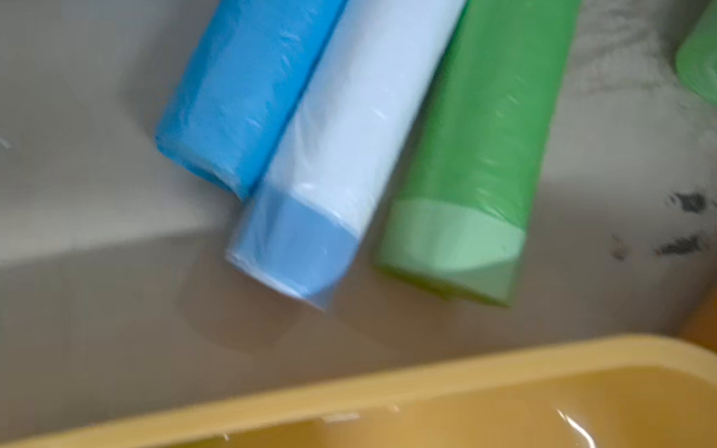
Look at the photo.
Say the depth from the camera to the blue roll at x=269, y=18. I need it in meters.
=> About 0.205m.
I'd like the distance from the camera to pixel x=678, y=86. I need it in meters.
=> Approximately 0.295m.
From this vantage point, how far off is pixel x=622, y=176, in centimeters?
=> 28.5cm.
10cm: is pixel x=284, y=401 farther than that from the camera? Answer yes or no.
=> Yes.
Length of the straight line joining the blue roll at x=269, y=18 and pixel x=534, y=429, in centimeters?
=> Around 18.8cm.
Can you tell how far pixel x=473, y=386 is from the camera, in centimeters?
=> Around 18.2cm.
